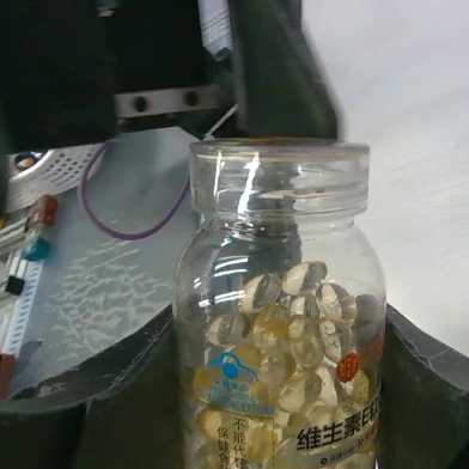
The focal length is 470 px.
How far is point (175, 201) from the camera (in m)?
0.613
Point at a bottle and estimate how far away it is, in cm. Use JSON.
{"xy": [280, 294], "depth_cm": 9.2}
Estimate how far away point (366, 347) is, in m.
0.098
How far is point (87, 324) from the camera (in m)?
0.604
